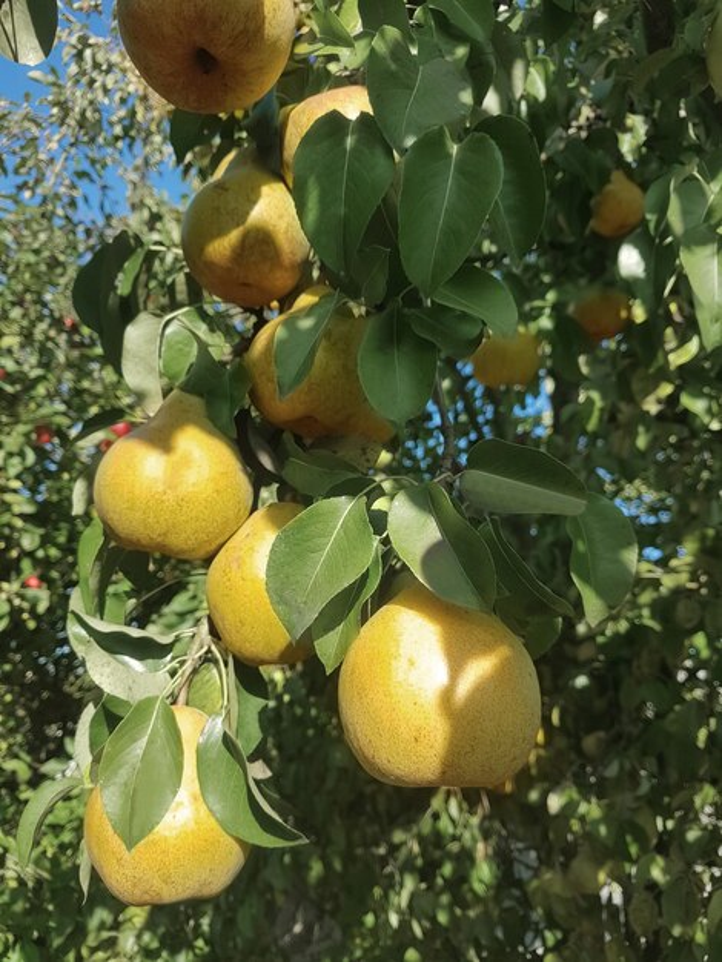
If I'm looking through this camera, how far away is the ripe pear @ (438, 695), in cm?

64.6 centimetres.

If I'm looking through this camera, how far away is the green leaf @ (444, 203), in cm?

63.8 centimetres.

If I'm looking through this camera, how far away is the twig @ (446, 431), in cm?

71.2 centimetres.

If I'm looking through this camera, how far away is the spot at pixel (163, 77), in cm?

74.0 centimetres.

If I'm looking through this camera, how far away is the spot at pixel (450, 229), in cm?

63.6 centimetres.

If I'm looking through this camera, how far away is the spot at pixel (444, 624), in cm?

65.7 centimetres.

